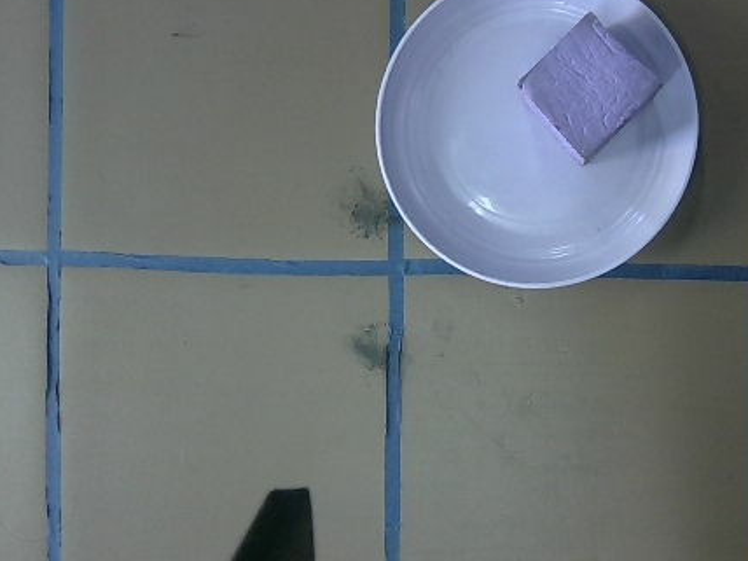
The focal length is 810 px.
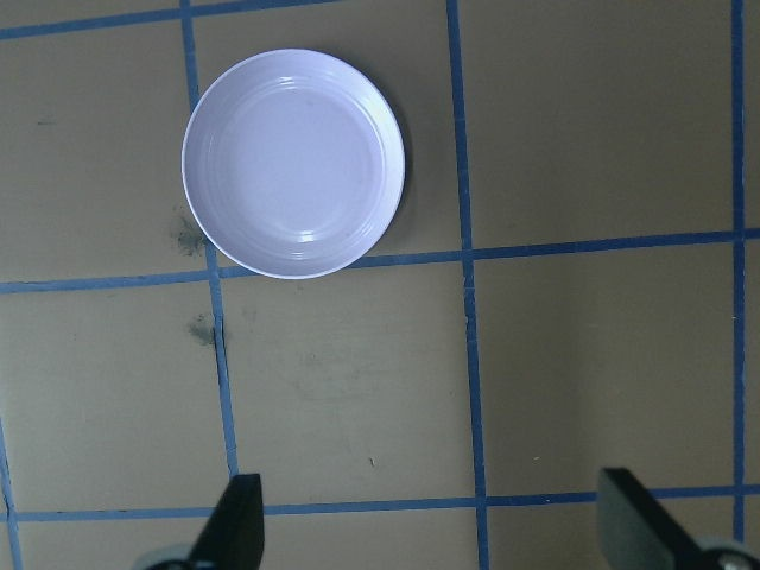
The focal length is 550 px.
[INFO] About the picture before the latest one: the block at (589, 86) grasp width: 6cm
